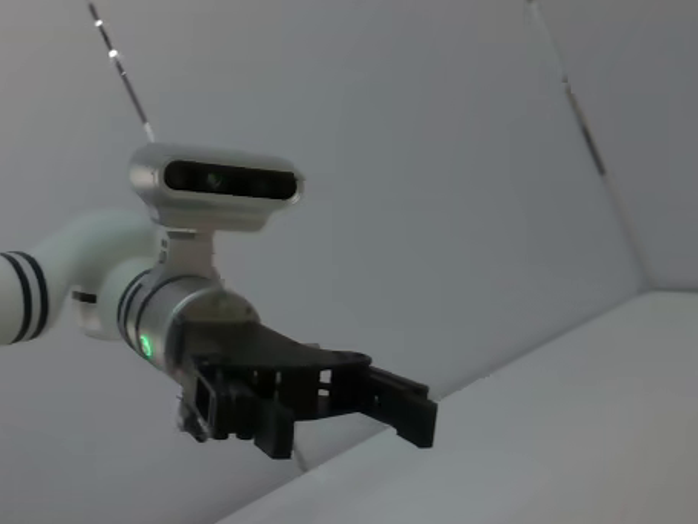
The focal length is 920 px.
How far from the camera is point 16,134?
82.3 centimetres

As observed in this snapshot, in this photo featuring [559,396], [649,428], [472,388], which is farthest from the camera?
[472,388]

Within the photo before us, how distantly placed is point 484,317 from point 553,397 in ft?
0.507

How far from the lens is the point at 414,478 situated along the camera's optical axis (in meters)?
0.763

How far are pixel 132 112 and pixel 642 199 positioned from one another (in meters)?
0.496

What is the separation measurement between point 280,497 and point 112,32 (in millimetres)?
454

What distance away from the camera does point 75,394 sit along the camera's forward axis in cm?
85.2

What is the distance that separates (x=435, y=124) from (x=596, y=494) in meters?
0.426

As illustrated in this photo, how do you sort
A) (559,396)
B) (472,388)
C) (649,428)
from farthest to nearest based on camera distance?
(472,388) → (559,396) → (649,428)

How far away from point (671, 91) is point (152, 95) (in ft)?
1.498

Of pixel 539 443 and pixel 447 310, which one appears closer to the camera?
pixel 539 443

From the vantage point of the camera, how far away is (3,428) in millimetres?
837

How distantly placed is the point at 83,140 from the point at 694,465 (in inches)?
22.41

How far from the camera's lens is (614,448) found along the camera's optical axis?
0.661 meters

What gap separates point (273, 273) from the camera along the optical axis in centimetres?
89.0

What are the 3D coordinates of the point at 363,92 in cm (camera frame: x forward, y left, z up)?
(89.6, -1.4, 16.4)

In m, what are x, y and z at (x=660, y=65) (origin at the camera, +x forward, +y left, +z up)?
(0.805, -0.263, 0.167)

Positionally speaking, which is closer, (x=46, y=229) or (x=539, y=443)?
(x=539, y=443)

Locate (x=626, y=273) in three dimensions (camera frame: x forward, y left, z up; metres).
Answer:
(0.974, -0.285, -0.012)

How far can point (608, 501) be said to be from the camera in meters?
0.591

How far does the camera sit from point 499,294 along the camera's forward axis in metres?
0.946

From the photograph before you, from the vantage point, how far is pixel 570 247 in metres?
0.959

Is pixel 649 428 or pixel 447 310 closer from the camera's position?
pixel 649 428
